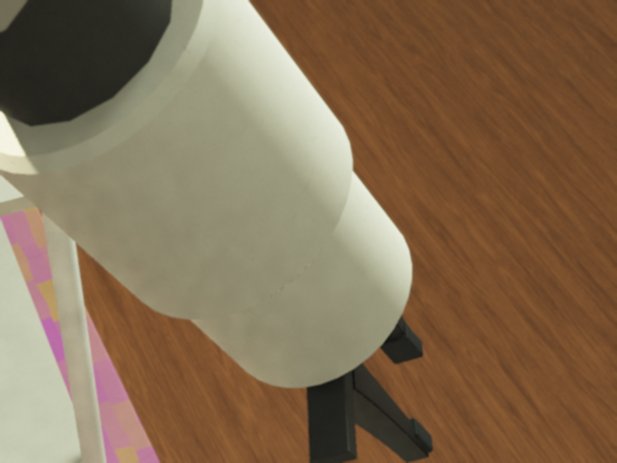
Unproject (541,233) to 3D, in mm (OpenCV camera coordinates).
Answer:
(416, 4, 2445)

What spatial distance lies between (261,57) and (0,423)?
0.657m

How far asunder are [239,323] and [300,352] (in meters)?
0.023

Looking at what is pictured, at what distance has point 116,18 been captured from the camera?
303mm

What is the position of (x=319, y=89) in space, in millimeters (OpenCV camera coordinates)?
(22, -285, 2740)

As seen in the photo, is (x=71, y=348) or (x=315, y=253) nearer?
(x=315, y=253)

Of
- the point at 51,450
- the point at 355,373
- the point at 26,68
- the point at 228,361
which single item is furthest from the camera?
the point at 228,361

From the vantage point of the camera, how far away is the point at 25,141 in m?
0.319

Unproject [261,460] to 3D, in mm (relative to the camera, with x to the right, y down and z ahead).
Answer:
(-71, 347, 2074)

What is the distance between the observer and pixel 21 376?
96.4cm

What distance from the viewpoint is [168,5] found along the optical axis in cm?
31.9

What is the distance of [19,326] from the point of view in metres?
0.998

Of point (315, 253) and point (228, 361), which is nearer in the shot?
point (315, 253)

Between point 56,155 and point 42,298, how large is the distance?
2.420 feet

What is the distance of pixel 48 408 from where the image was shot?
0.944 meters

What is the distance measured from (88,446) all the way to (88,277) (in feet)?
4.847

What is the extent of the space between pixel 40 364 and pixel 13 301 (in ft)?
0.222

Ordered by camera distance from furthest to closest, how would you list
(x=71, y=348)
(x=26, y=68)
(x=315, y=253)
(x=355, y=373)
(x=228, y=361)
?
1. (x=228, y=361)
2. (x=71, y=348)
3. (x=355, y=373)
4. (x=315, y=253)
5. (x=26, y=68)

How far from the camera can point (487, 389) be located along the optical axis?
2183 mm

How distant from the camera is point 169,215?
32.8cm

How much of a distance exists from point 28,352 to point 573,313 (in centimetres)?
147.5

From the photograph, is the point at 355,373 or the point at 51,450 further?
the point at 51,450

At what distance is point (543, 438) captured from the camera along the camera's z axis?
2.113m
